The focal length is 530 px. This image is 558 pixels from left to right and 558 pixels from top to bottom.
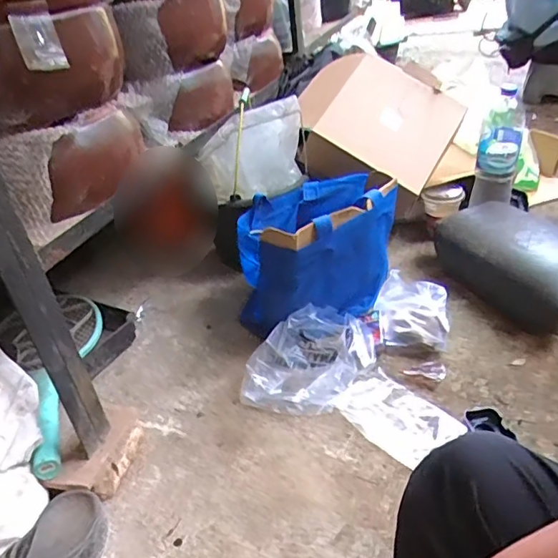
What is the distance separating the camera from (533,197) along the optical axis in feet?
4.24

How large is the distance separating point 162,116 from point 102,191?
0.33 metres

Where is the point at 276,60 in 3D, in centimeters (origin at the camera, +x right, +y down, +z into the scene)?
(-0.7, -61.6, 148.5)

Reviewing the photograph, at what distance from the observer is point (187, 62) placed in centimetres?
114.1

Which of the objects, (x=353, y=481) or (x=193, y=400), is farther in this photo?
(x=193, y=400)

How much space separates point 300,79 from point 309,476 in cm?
109.7

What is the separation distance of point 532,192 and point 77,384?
1121 mm

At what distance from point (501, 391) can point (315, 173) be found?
2.315ft

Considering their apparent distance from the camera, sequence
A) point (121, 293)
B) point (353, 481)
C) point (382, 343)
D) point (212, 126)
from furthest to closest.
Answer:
point (121, 293) > point (212, 126) > point (382, 343) > point (353, 481)

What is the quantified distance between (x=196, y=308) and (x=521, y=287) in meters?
0.65

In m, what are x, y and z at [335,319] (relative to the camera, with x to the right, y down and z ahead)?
(0.100, 0.072, 0.934)

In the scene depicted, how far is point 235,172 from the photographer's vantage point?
3.510 feet

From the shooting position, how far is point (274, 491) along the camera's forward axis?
72.6cm

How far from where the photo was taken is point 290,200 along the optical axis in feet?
3.48

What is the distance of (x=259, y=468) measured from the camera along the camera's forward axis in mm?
759

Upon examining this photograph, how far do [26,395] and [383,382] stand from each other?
0.53 m

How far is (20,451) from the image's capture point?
67.9 cm

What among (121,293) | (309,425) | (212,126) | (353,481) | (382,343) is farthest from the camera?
(121,293)

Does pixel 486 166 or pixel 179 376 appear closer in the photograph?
pixel 179 376

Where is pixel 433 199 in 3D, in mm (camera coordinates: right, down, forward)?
(347, -179, 1186)

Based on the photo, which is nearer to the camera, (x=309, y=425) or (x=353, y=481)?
(x=353, y=481)

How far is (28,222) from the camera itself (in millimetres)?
665

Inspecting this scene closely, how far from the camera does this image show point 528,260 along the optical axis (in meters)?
0.96
